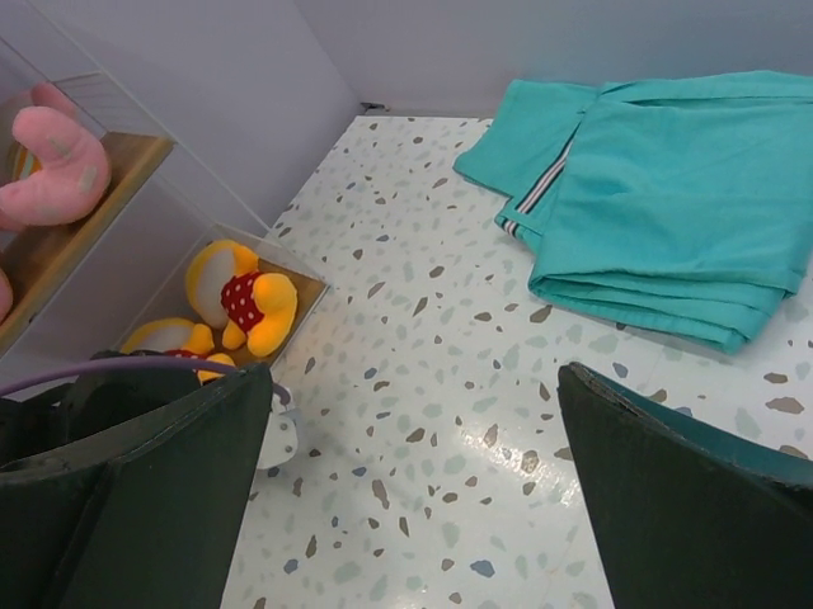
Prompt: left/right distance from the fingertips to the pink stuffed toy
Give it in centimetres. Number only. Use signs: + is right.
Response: -29.8

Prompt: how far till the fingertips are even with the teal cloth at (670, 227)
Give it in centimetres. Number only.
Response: 22.8

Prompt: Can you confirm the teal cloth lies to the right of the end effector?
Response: yes

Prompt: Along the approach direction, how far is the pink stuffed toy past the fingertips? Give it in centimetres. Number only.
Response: 26.8

